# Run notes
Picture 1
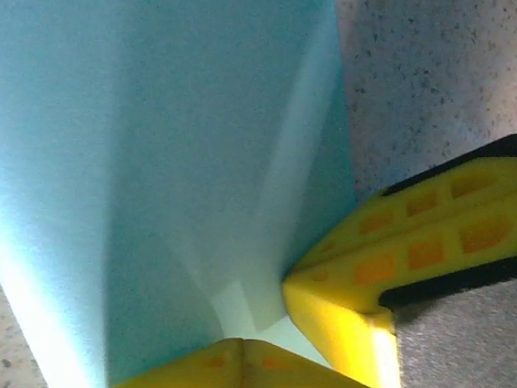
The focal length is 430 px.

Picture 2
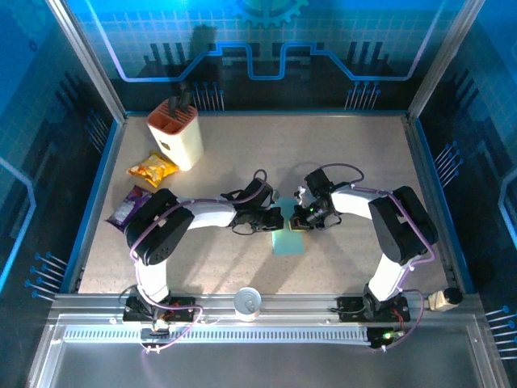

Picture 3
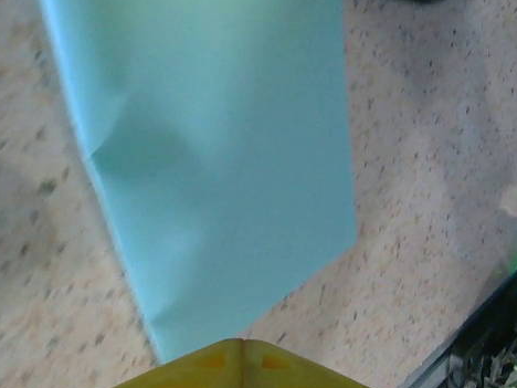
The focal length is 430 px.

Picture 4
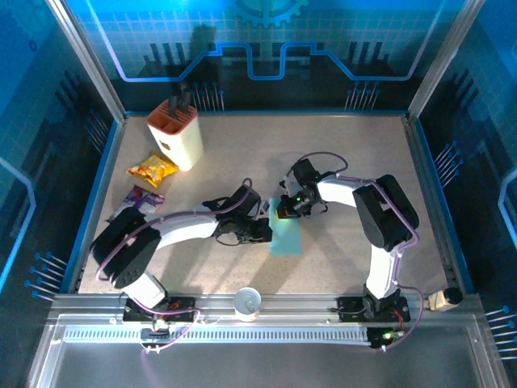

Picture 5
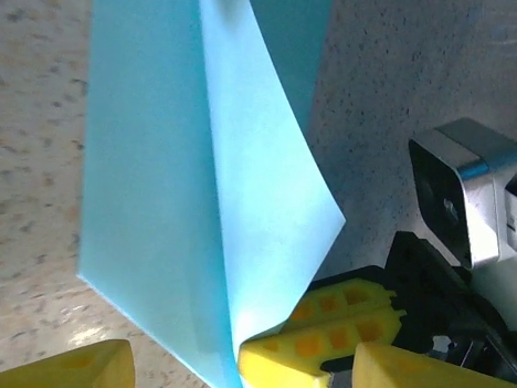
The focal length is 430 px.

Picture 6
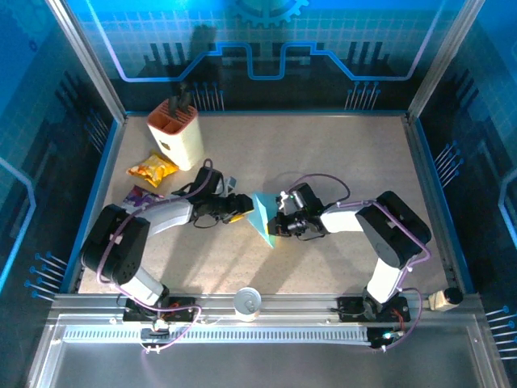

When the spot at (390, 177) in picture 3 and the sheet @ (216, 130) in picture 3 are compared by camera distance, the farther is the spot at (390, 177) in picture 3.
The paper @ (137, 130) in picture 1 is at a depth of 3 in.
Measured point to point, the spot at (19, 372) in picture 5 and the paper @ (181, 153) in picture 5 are 3 in apart.
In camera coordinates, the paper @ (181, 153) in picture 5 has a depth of 6 in.
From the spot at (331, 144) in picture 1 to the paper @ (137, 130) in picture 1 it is 2 in.
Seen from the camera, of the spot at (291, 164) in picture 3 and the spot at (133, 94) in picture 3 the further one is the spot at (291, 164) in picture 3.
